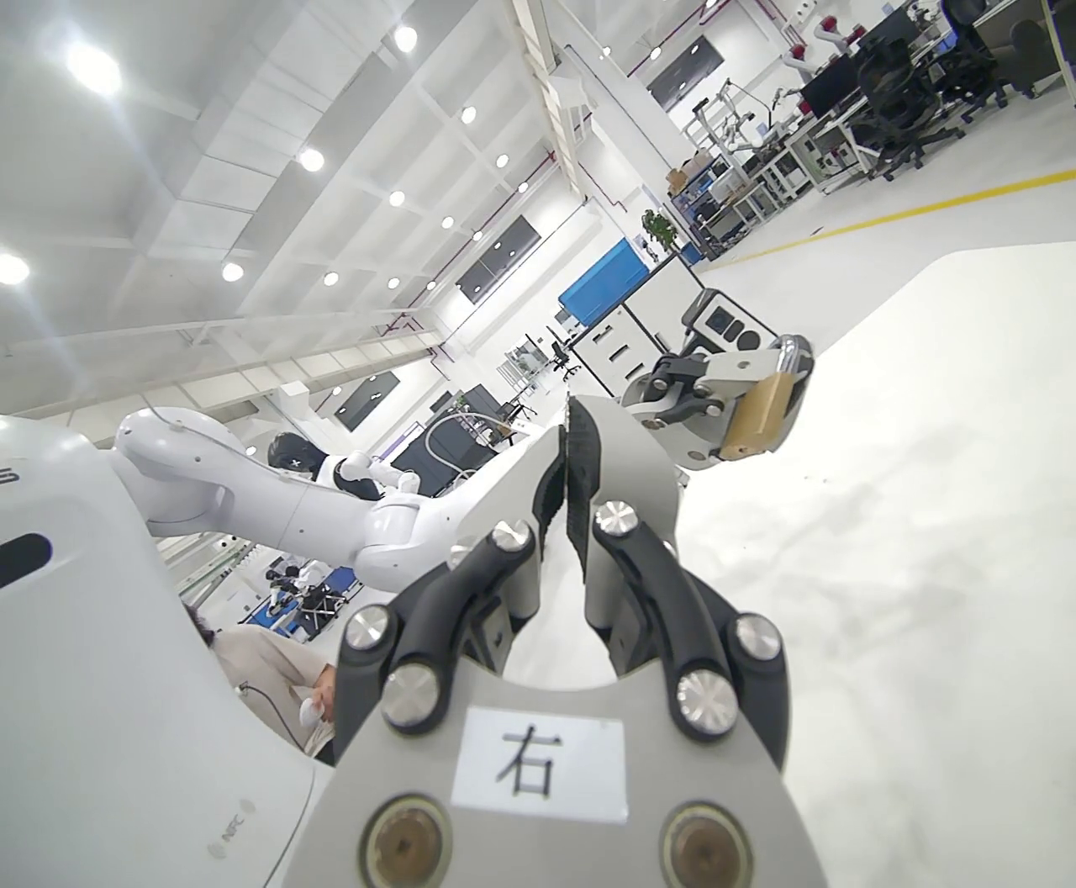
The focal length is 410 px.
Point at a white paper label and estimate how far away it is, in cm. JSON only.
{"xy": [521, 763], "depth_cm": 5.2}
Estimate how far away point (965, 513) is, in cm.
25.5
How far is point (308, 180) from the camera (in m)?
3.458
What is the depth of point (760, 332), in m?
0.297
